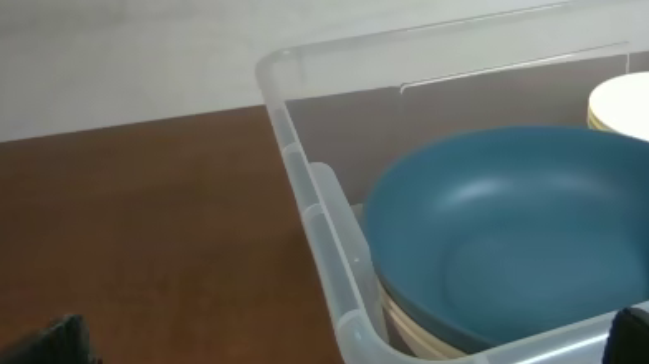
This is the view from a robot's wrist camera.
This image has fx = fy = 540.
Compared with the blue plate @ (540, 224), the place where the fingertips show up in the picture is lower.
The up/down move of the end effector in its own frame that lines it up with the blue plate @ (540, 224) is 0.12 m down.
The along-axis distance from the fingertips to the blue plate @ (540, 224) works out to 0.22 m.
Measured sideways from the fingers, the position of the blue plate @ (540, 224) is 0.12 m to the right.
